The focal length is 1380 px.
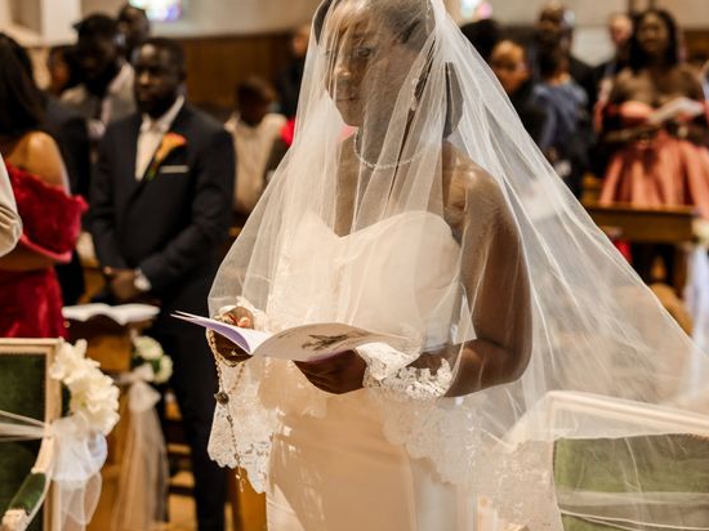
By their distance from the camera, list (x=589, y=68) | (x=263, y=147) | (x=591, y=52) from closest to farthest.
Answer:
1. (x=263, y=147)
2. (x=589, y=68)
3. (x=591, y=52)

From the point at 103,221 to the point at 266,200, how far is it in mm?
2116

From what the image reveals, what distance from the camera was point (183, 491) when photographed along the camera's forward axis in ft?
18.7

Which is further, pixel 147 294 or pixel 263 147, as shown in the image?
pixel 263 147

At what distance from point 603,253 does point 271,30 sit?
1505 centimetres

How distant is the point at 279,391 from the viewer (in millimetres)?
2724

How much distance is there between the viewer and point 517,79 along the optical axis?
21.4 ft

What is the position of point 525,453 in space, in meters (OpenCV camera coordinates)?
(0.35, 0.39, 2.85)

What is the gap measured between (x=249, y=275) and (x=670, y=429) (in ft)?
3.20

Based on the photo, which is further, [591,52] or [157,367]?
[591,52]

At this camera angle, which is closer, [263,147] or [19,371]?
[19,371]

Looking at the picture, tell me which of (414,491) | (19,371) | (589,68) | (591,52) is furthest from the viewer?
(591,52)

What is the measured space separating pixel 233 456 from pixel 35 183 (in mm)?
1509

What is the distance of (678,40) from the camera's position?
757 cm

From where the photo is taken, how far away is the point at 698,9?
16.4m

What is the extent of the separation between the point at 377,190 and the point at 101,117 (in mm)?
4522

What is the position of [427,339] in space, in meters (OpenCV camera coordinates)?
(0.14, 0.14, 2.62)

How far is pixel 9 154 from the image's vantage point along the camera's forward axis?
13.7 ft

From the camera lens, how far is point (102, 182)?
4.99 m

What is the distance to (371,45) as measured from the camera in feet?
8.41

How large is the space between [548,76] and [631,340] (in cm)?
547

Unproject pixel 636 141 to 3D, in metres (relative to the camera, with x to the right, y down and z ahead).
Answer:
(1.54, -0.68, 7.53)

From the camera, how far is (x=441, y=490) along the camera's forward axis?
267cm
